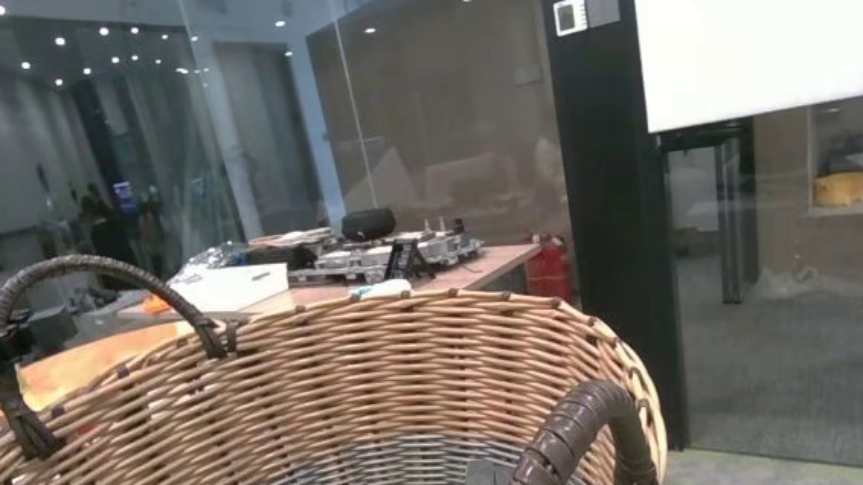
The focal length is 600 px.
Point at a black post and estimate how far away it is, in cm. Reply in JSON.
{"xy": [613, 168], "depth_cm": 174.5}
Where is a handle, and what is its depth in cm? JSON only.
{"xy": [37, 443], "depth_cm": 35.7}
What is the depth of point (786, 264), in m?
1.630
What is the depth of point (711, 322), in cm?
178.8
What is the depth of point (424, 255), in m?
1.746
